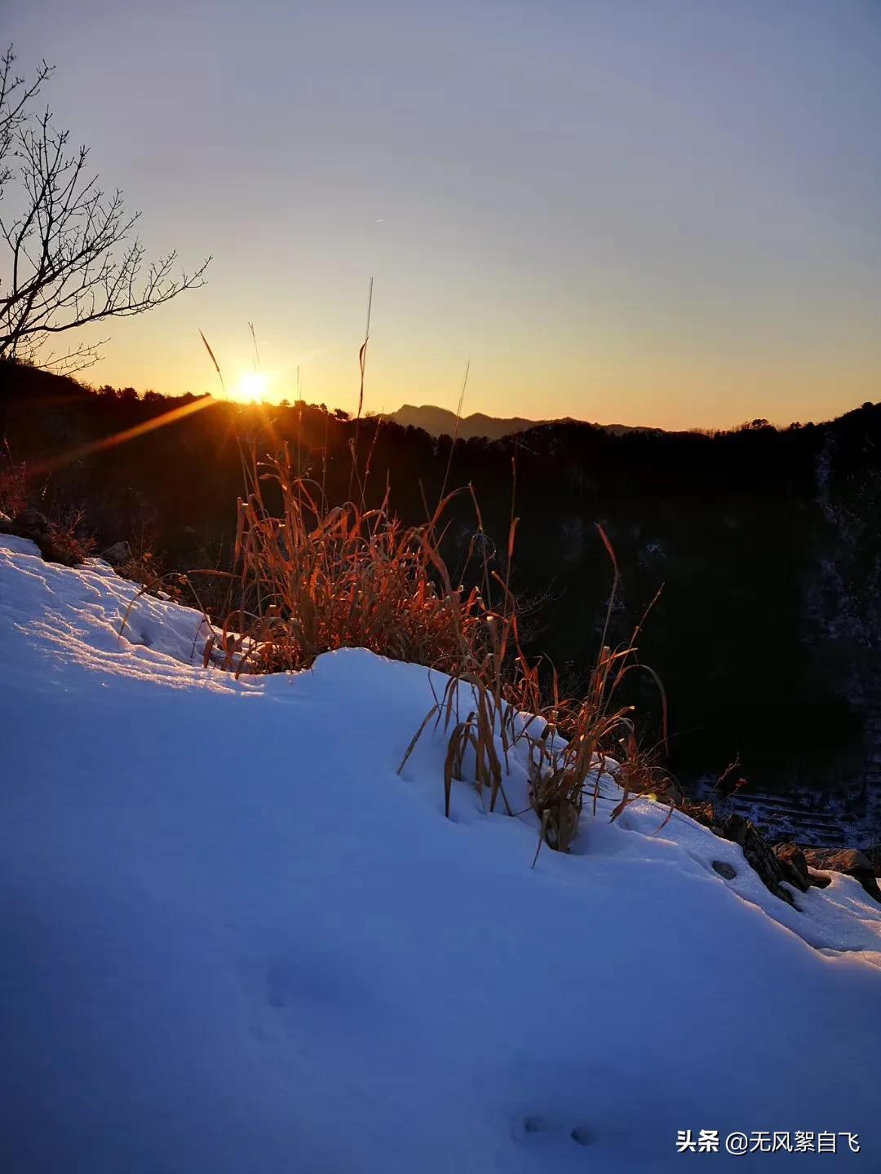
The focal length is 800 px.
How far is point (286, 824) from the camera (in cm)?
144.6
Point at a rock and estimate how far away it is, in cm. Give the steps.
Pixel: (763, 857)
Opposite edges: (728, 816), (797, 907)
Size in pixels = √((797 − 728)² + (907 − 816)²) = 114 px
True size ≈ 38.0 cm
Depth = focal length × true size / size in pixels = 800 × 38.0 / 114 = 266.7 cm
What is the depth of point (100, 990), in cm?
114.7
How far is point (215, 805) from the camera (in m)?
1.45
